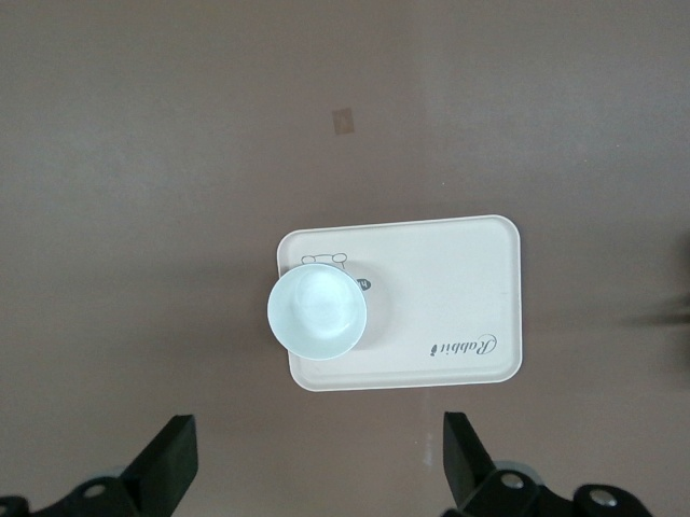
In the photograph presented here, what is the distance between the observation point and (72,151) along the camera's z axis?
0.550 meters

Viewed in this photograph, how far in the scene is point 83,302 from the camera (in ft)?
1.920

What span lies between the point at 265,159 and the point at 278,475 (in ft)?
1.471

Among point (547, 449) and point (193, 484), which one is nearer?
point (547, 449)

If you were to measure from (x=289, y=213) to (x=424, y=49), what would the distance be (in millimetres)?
258

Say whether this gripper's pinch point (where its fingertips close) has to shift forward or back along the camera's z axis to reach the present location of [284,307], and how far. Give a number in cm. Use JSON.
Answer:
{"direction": "forward", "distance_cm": 36.1}

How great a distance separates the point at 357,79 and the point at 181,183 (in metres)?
0.262

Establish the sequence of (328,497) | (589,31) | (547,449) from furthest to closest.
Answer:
1. (328,497)
2. (547,449)
3. (589,31)

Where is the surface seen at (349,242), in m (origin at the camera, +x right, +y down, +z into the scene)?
(0.002, -0.026, 0.540)

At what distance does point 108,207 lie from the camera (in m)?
0.559

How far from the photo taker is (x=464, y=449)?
122 mm

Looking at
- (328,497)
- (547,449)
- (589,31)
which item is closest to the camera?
(589,31)

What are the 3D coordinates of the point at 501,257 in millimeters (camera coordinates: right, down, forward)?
(194, -7, 528)

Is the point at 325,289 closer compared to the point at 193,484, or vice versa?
the point at 325,289

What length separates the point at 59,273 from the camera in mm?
580

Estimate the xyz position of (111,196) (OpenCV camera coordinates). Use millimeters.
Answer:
(-317, -89, 556)

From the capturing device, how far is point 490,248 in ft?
1.729

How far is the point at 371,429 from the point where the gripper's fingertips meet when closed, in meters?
0.454

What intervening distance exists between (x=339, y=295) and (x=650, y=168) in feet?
1.337

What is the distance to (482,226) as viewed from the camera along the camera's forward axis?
20.58 inches

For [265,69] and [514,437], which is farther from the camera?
[514,437]

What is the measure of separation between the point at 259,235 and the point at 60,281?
0.971 feet

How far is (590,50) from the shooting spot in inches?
18.95

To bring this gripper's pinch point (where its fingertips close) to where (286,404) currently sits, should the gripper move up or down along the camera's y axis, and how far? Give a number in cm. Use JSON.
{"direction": "down", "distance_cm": 13.7}

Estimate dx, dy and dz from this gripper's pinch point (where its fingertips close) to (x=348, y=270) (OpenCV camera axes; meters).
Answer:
(0.011, -0.052, 0.382)

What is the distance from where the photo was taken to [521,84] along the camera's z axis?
1.620 feet

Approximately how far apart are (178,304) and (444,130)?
41.9cm
